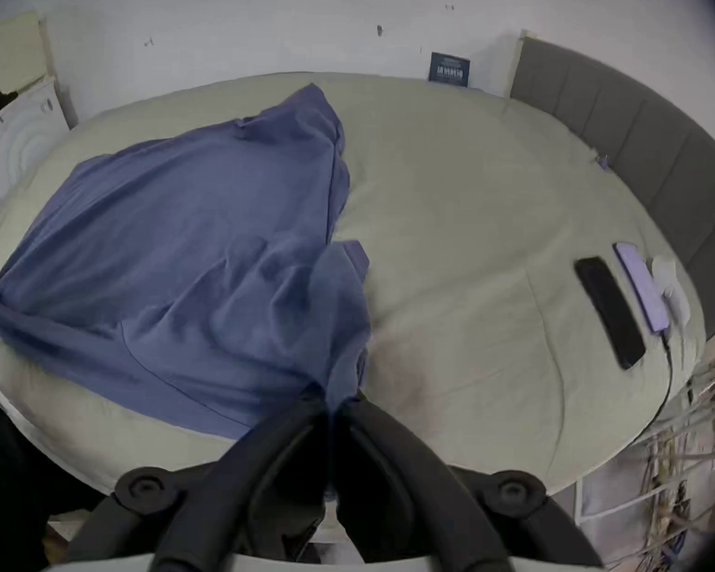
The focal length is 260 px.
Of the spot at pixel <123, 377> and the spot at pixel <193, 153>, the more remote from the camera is the spot at pixel <193, 153>.
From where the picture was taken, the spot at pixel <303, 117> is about 0.31 meters away.
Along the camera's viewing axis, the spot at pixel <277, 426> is 0.07 meters out.
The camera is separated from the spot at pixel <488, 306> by 0.22 meters.
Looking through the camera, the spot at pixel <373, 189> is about 0.29 meters away.
